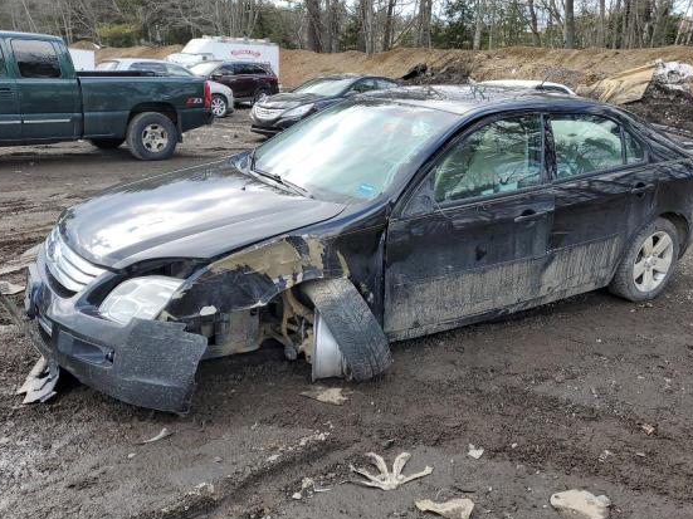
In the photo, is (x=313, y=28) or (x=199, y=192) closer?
(x=199, y=192)

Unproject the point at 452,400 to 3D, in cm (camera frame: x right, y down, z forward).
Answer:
(55, 73, 352)

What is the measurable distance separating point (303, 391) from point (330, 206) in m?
0.97

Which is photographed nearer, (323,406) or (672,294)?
(323,406)

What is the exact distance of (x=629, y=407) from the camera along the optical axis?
354cm

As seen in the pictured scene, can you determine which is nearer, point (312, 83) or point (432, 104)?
point (432, 104)

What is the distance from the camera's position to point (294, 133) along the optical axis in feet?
15.6

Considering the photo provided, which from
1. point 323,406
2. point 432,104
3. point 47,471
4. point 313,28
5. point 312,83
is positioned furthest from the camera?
point 313,28

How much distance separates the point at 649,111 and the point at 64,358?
1654cm

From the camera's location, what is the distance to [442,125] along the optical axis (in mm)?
3969

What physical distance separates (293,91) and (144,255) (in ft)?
42.3

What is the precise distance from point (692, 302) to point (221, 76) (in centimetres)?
1790

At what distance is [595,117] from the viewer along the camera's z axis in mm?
4584

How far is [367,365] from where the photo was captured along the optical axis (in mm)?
3429

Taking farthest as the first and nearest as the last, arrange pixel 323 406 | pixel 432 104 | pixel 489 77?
pixel 489 77 > pixel 432 104 > pixel 323 406

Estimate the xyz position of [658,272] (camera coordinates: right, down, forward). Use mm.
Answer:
(2330, 94, 5018)

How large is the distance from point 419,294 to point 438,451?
36.6 inches

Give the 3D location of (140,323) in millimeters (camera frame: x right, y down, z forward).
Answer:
(-887, 276, 2949)

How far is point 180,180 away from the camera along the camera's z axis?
166 inches

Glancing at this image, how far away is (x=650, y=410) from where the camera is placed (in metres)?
3.53

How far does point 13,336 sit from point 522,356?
301 centimetres

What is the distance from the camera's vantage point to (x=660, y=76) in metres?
18.2

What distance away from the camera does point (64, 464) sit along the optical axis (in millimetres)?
2903
